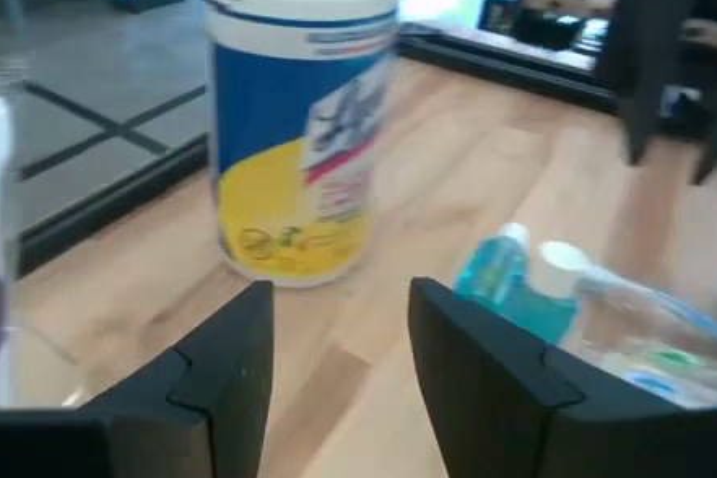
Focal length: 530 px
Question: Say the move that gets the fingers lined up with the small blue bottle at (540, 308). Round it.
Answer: right 0.11 meters, down 0.09 meters

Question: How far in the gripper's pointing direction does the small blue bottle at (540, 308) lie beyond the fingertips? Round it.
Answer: approximately 0.14 meters

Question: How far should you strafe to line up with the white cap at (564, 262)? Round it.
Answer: right 0.12 meters

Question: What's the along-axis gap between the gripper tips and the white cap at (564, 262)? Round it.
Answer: approximately 0.14 meters

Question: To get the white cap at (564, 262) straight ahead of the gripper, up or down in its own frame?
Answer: down

